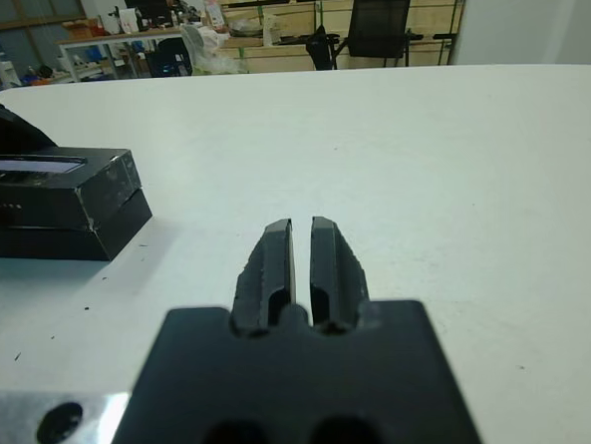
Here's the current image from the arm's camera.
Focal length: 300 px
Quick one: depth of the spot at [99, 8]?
3998 millimetres
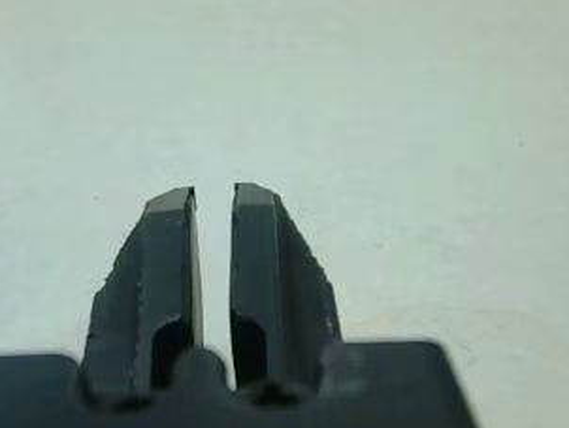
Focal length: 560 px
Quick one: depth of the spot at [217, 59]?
281 millimetres
